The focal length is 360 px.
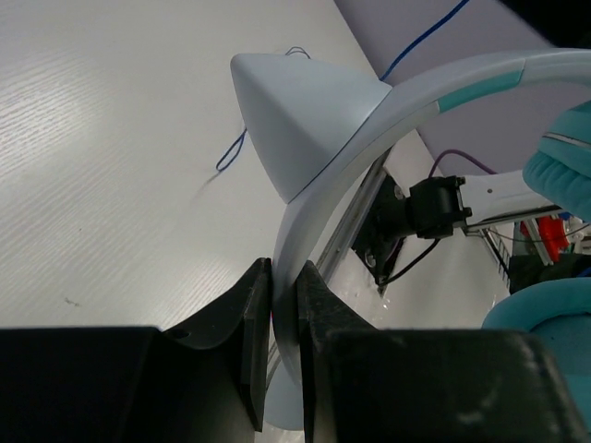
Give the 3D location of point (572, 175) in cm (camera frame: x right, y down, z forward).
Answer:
(8.8, -1.6, 11.4)

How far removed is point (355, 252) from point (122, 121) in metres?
0.358

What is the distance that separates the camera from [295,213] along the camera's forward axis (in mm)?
112

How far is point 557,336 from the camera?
0.521 feet

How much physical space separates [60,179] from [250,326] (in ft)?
0.946

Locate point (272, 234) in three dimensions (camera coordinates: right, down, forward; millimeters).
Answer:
(-31, 10, 450)

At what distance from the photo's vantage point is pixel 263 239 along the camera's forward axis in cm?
43.8

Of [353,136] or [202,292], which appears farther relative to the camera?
[202,292]

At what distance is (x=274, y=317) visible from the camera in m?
0.126

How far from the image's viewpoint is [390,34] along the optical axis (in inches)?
27.05

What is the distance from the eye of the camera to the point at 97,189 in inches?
12.41

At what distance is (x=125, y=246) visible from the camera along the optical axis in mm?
323

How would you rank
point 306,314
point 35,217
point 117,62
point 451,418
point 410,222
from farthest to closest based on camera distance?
point 410,222 > point 117,62 > point 35,217 > point 306,314 > point 451,418

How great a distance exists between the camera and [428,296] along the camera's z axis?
2.262 feet

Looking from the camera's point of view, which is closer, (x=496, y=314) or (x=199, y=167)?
(x=496, y=314)

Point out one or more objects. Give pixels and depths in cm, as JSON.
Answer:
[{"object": "white headband", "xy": [388, 111], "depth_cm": 10.1}]

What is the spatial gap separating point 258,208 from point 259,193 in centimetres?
1.9

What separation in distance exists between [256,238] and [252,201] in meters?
0.045
